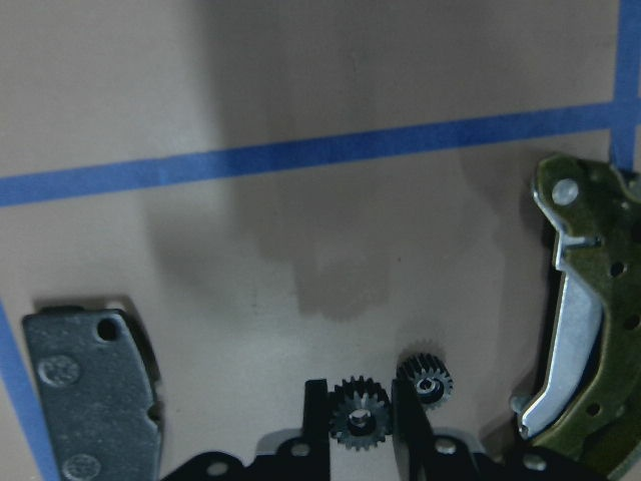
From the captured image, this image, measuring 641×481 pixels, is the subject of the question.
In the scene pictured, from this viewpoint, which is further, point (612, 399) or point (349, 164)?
point (612, 399)

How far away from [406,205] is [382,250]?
0.064 ft

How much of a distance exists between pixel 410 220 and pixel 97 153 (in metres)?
0.114

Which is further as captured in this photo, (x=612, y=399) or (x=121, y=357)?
(x=612, y=399)

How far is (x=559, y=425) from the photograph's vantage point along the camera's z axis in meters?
0.199

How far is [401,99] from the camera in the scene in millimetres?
163

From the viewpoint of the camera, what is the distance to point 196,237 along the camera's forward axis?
17.1 cm

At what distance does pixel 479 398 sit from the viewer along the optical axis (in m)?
0.209

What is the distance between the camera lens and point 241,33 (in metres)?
0.151

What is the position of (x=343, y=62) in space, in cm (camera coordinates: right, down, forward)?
(0.7, -6.1, 15.7)

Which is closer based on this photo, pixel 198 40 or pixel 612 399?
pixel 198 40

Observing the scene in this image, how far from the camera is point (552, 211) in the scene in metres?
0.165

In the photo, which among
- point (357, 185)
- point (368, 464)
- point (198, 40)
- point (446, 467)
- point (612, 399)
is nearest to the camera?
point (446, 467)

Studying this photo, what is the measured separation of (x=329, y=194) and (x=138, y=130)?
0.226ft

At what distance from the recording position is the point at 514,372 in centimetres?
20.7

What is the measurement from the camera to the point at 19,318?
0.173m

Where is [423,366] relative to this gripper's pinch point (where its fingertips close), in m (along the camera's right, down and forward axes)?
(0.029, -0.006, 0.033)

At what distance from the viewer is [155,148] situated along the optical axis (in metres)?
0.159

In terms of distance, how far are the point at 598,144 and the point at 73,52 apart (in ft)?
0.616

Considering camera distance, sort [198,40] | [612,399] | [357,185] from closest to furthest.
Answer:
[198,40] → [357,185] → [612,399]

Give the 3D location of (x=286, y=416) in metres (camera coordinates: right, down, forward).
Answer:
(-0.016, 0.075, 0.201)

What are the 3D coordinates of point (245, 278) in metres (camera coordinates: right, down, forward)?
(-0.030, 0.014, 0.178)

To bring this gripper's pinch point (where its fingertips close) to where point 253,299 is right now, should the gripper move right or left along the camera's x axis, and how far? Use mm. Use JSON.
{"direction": "left", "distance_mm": 40}

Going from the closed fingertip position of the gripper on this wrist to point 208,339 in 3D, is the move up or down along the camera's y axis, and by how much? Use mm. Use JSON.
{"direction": "up", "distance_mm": 19}

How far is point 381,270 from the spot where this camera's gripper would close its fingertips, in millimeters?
53

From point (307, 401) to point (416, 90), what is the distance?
110mm
